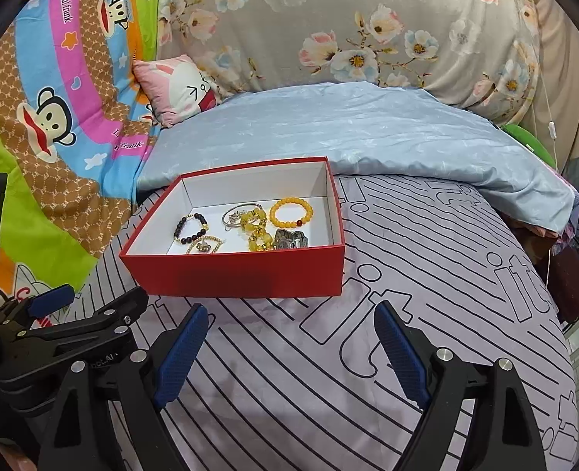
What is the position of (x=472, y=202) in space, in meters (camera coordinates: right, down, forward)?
(0.308, -0.059, 0.316)

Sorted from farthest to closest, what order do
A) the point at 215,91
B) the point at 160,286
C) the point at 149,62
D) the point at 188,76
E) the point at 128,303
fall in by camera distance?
the point at 215,91 > the point at 188,76 > the point at 149,62 > the point at 160,286 > the point at 128,303

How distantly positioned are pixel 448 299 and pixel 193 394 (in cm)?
25.7

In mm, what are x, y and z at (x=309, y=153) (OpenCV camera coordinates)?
(35, -147, 410)

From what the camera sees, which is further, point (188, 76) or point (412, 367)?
point (188, 76)

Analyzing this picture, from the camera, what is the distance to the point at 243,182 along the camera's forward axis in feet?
1.15

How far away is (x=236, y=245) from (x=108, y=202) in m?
0.37

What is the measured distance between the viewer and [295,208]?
340 mm

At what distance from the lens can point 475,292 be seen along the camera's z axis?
0.637 feet

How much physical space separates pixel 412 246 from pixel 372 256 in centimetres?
5.6

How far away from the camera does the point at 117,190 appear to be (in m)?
0.42

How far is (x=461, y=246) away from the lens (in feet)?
0.81

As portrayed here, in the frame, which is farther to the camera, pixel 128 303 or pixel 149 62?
pixel 149 62

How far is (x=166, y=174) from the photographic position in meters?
0.43

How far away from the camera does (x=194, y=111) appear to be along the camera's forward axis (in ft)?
2.80

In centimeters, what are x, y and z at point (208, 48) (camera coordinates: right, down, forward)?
(-38.1, -88.0, 82.6)

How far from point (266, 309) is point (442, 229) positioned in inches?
9.65

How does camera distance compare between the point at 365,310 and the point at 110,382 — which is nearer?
the point at 110,382

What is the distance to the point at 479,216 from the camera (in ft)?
0.94

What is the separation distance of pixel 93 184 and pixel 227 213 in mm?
337

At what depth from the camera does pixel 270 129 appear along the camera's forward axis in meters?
0.55

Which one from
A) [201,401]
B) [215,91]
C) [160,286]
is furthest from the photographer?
[215,91]

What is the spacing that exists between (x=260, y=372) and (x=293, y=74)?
3.783ft
